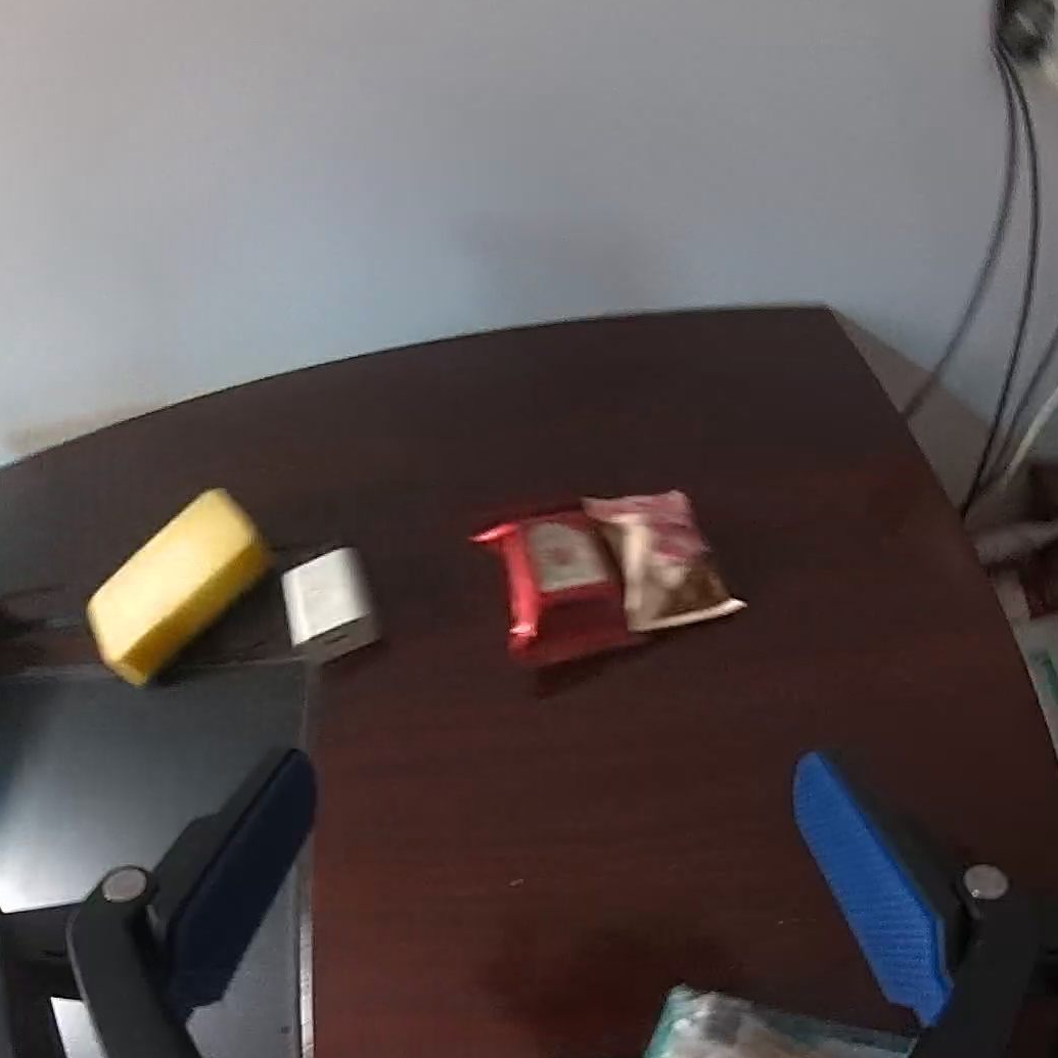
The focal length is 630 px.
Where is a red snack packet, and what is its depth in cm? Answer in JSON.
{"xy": [561, 576], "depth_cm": 27.8}
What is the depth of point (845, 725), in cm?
25.7
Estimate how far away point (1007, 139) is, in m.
0.276
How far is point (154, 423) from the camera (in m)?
0.462
